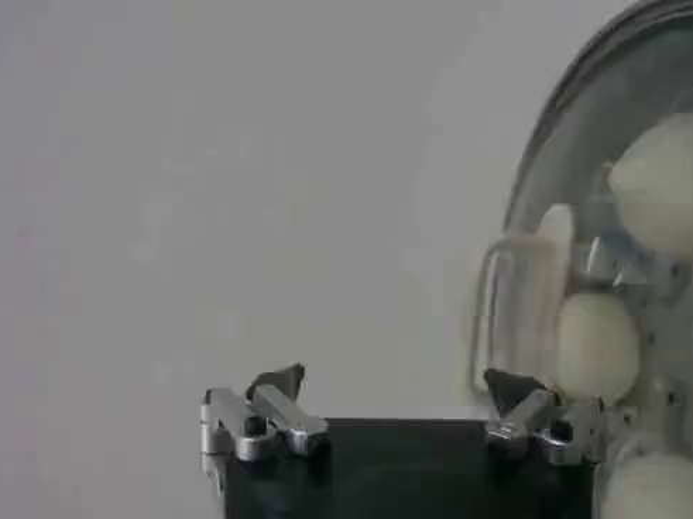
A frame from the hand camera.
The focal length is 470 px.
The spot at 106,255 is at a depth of 55.1 centimetres.
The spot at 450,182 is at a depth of 55.6 centimetres.
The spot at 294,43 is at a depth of 54.3 centimetres.
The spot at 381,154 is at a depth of 55.2 centimetres.
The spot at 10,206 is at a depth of 53.8 centimetres.
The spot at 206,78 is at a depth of 54.5 centimetres.
